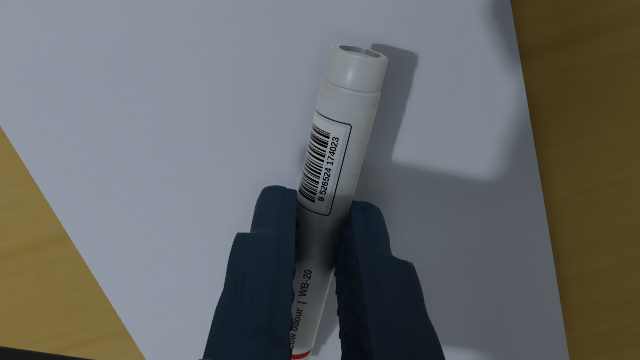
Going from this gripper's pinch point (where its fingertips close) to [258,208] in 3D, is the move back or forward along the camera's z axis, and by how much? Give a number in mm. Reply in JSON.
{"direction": "back", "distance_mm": 19}

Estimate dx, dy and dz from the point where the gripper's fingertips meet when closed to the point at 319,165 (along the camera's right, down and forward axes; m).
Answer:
(0.001, -0.017, -0.021)

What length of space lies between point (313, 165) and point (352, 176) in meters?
0.011

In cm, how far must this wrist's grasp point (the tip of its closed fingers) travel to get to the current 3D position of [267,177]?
3.7

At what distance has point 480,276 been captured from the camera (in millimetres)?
200

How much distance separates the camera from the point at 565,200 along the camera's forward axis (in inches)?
7.38

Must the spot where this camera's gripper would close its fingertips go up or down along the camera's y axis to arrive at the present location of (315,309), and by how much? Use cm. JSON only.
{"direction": "down", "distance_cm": 2.6}

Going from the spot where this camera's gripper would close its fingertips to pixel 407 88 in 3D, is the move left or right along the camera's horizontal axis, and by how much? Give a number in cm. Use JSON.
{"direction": "right", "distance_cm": 3.0}

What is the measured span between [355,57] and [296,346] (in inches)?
3.47

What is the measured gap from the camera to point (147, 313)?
8.11 inches

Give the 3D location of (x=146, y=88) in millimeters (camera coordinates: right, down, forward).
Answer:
(-57, -30, 168)

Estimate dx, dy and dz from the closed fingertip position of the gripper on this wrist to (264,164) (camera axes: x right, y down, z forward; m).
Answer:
(-0.018, -0.018, 0.027)

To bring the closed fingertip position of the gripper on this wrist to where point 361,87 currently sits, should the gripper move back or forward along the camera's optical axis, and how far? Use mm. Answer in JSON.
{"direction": "back", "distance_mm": 30}

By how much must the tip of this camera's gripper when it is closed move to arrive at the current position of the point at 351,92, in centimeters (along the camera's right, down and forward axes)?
(0.9, -3.4, -3.0)

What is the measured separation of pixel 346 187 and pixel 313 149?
1.3 cm

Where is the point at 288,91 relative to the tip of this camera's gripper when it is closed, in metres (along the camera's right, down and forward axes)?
(-0.009, -0.042, 0.017)

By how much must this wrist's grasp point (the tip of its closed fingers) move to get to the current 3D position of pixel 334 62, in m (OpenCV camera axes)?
(0.005, -0.041, -0.030)

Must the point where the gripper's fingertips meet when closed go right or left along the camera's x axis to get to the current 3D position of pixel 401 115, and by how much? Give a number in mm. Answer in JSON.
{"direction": "right", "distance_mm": 29}

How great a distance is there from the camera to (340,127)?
12.6 centimetres

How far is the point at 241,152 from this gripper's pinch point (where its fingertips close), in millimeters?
43
